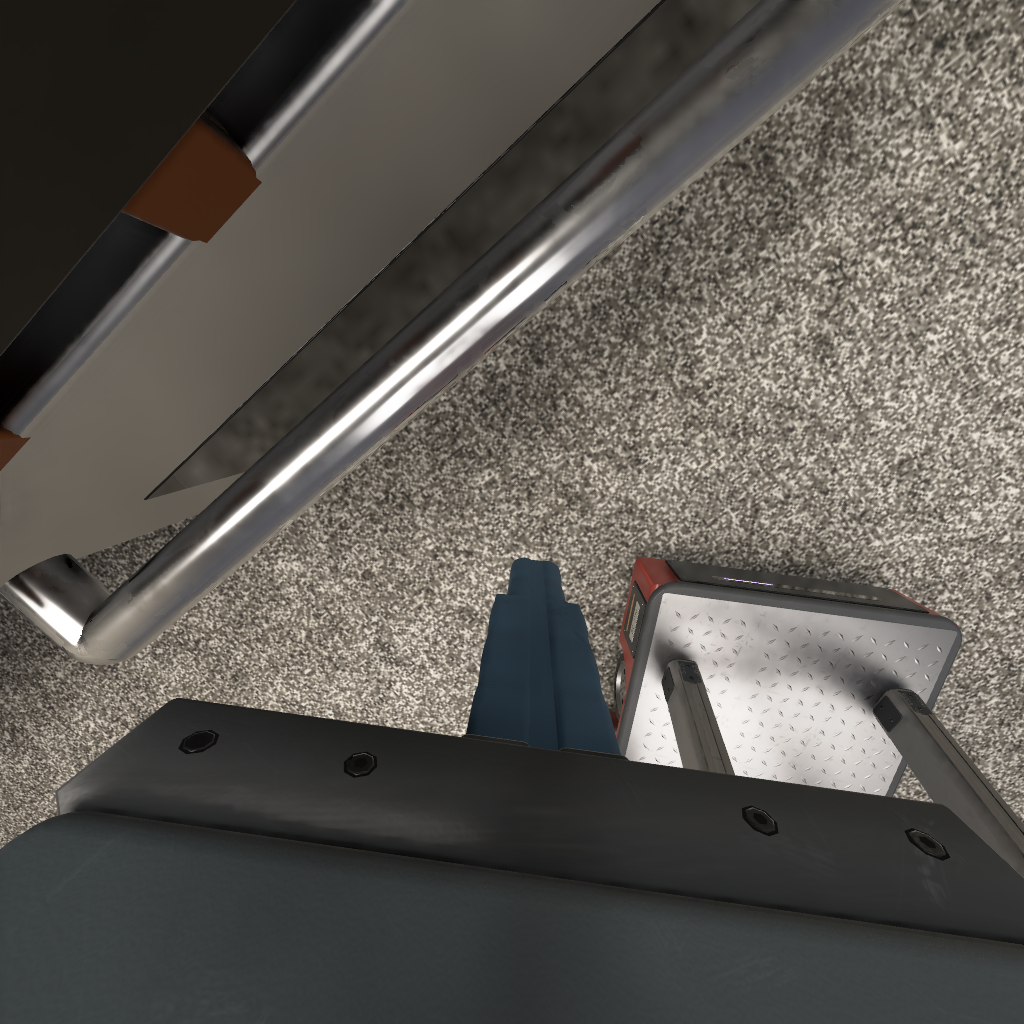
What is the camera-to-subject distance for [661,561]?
2.883 feet

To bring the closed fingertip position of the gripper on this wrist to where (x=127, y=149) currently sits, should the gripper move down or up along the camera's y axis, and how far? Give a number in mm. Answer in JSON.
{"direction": "up", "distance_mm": 175}

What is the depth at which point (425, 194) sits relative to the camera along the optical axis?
1.166 ft

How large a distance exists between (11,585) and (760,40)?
638mm

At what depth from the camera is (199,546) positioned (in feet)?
1.112

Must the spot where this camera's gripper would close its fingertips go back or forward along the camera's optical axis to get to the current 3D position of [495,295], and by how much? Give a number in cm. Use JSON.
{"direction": "forward", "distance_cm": 7.6}

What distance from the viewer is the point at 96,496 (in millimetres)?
408

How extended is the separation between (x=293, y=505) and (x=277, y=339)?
16.3 cm

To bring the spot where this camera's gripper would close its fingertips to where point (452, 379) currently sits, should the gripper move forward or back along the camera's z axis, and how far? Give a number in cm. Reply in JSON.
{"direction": "forward", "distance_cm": 10.6}

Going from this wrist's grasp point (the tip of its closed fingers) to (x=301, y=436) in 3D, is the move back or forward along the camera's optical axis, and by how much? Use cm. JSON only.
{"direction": "forward", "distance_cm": 11.0}

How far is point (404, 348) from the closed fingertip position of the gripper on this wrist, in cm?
18.7

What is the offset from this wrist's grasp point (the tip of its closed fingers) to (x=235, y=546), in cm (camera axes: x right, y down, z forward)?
(-22.4, -0.7, 13.7)

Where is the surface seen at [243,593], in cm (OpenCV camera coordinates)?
(-61.6, 18.7, 101.2)

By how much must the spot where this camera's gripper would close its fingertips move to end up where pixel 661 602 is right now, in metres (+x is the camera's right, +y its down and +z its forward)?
(0.247, 0.122, 0.553)

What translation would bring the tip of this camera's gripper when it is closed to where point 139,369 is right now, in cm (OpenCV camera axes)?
(-26.1, -13.0, 9.2)

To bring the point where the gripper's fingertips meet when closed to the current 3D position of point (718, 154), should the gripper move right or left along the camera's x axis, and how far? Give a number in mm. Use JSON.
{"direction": "right", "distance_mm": 117}

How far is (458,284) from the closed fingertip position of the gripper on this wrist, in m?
0.204

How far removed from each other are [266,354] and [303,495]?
16.1 cm

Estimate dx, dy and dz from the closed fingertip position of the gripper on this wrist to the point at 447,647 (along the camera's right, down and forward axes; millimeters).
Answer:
(-159, 281, 817)

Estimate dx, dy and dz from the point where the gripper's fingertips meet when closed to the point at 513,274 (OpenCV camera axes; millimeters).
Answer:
(-9, -183, 72)
